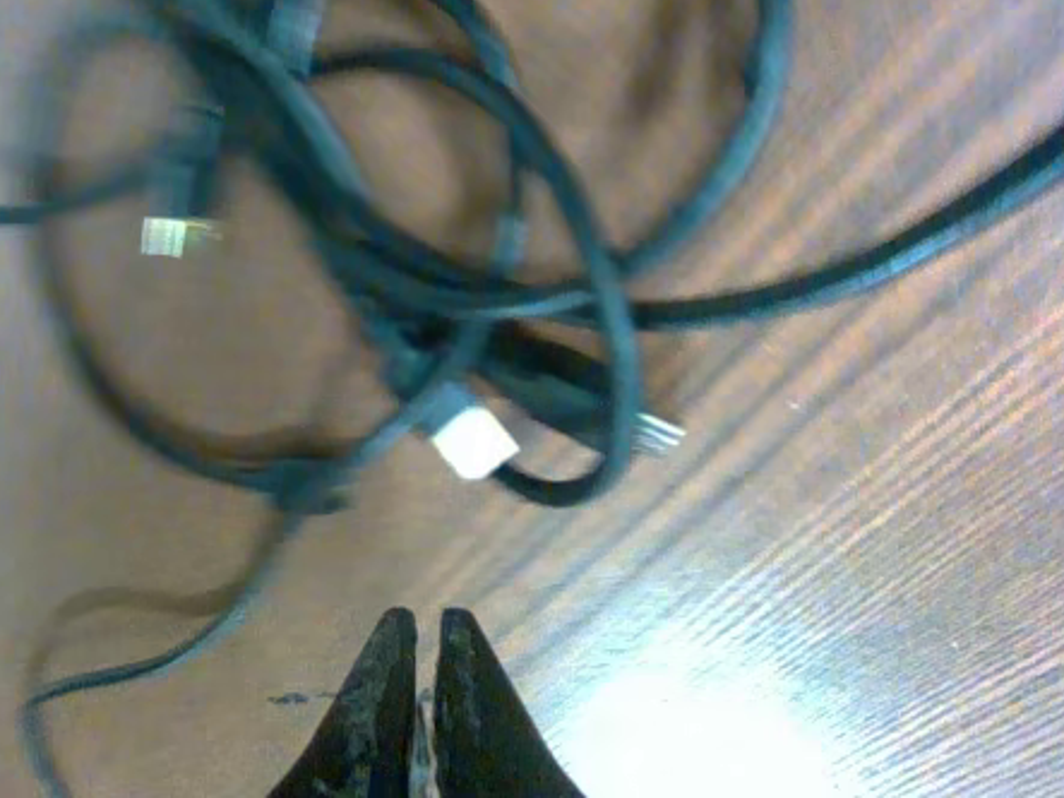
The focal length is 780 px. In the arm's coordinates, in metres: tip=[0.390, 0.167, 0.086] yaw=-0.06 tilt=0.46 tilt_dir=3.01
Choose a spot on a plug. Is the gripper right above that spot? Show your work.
Plug: pixel (541, 373)
Spot straight below the gripper: (606, 394)
Error right in the picture ≈ -0.016 m
Error up in the picture ≈ 0.000 m
Picture right, in the arm's axes = (cos(yaw), sin(yaw)) = (cos(-0.06), sin(-0.06)) = (0.998, -0.060)
Picture up, in the arm's axes = (-sin(yaw), cos(yaw)) = (0.060, 0.998)
Move = error right · picture right + error up · picture up = -0.016 · (0.998, -0.060) + 0.000 · (0.060, 0.998) = (-0.016, 0.001) m
New position = tip + move = (0.390, 0.167) + (-0.016, 0.001) = (0.374, 0.168) m
Length of the move = √((-0.016)² + 0.001²) = 0.016 m
Lined up (within 0.02 m)? 0.016 < 0.02, so yes
